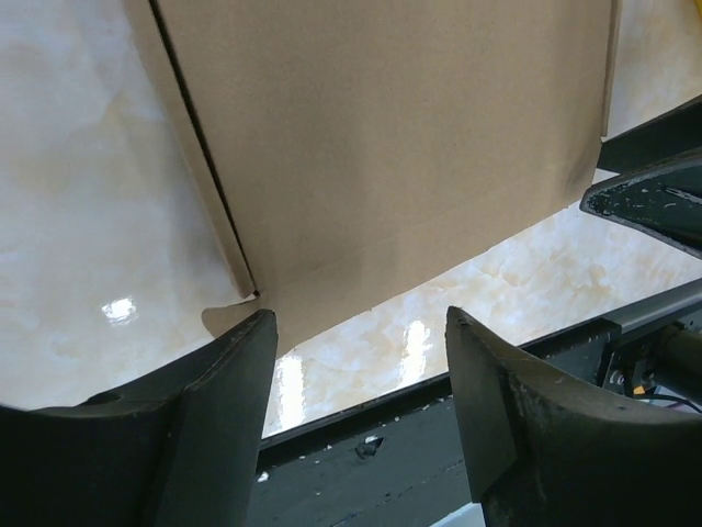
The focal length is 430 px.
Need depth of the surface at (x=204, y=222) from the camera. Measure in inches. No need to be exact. 6
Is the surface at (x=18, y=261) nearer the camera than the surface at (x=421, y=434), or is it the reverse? surface at (x=18, y=261)
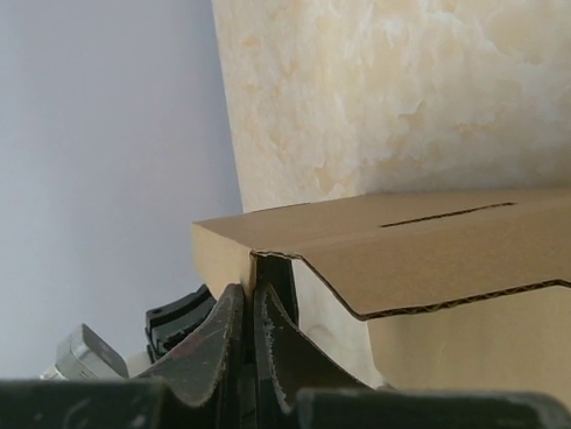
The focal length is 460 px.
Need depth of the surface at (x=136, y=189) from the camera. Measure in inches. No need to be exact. 28
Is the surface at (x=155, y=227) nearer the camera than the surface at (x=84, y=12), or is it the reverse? surface at (x=84, y=12)
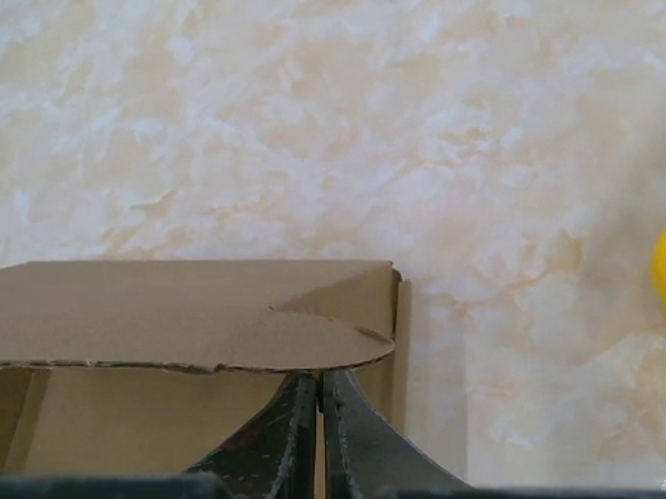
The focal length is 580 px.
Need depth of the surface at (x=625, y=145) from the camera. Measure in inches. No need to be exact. 10
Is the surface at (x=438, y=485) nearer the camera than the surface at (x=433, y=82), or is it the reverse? surface at (x=438, y=485)
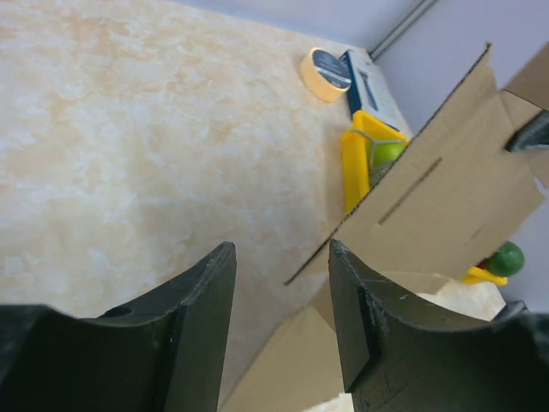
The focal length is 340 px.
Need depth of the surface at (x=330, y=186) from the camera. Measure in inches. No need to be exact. 22
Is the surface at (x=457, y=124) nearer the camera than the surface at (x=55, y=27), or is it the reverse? surface at (x=457, y=124)
